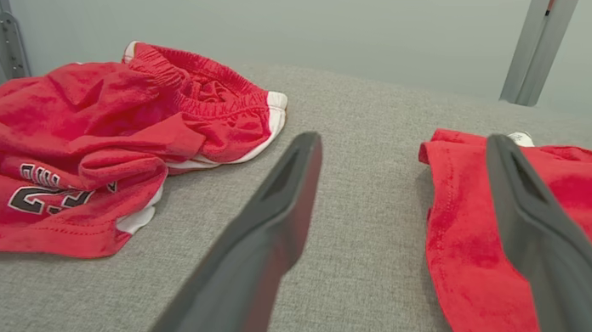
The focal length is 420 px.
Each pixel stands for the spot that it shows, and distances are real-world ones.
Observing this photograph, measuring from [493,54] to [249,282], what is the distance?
29.52 inches

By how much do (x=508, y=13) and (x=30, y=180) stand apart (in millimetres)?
689

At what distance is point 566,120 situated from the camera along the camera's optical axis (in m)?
0.406

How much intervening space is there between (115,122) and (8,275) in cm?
10.9

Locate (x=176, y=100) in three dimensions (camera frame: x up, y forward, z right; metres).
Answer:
(0.050, 0.333, -0.087)

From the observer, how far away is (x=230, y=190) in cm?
29.8

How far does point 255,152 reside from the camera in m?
0.320

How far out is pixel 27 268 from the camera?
254mm

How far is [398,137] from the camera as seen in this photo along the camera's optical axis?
0.355 meters

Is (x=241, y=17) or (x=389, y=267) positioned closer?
(x=389, y=267)

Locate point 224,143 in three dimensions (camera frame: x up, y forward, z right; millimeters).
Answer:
(17, 302, -47)

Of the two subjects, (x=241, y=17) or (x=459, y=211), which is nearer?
(x=459, y=211)

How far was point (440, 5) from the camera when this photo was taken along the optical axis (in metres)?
0.668

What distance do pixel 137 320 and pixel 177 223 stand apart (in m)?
0.063

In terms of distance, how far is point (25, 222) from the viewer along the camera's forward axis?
27.0cm

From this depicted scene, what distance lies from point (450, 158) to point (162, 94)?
209 mm

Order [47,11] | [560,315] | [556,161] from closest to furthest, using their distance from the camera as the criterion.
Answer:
[560,315], [556,161], [47,11]

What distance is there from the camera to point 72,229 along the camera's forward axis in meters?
0.259

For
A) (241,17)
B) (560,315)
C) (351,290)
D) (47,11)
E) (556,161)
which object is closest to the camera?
(560,315)

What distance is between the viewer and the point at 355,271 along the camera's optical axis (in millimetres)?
244

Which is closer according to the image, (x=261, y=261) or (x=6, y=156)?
(x=261, y=261)

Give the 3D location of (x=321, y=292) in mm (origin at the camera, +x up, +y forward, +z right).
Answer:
(-69, 235, 15)

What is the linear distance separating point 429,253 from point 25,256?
0.221 m
